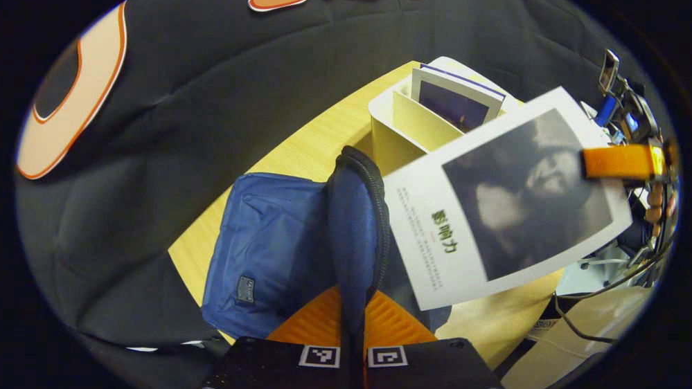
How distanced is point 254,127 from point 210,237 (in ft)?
0.954

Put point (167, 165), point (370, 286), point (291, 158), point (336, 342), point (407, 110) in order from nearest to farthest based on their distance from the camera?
1. point (336, 342)
2. point (370, 286)
3. point (167, 165)
4. point (407, 110)
5. point (291, 158)

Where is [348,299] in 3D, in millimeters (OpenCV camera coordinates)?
(2, 63, 105)

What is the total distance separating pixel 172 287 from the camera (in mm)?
380

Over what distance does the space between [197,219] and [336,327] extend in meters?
0.491

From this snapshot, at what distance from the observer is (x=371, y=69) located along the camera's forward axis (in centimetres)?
51.8

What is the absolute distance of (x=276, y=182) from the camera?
0.347 metres

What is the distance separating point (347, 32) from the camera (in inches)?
13.80

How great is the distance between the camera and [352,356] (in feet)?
0.211

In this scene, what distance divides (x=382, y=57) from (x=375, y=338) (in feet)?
2.115

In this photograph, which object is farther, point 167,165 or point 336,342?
point 167,165

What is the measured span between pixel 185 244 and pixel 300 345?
1.678 ft

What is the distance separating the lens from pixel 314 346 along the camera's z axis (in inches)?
2.55

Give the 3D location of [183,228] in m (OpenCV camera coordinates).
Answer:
(-0.371, 0.087, 0.401)

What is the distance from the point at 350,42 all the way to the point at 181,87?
0.367 m

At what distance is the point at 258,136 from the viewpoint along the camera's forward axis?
436mm

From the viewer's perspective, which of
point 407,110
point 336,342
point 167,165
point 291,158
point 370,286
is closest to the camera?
point 336,342

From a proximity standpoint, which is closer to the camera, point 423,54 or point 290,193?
point 290,193

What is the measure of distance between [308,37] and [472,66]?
2.736 feet

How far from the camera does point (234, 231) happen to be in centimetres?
30.9

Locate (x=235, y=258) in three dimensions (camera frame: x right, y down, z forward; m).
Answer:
(-0.169, 0.110, 0.295)

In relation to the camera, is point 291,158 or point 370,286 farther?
point 291,158

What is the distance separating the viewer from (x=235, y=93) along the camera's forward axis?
0.305 metres
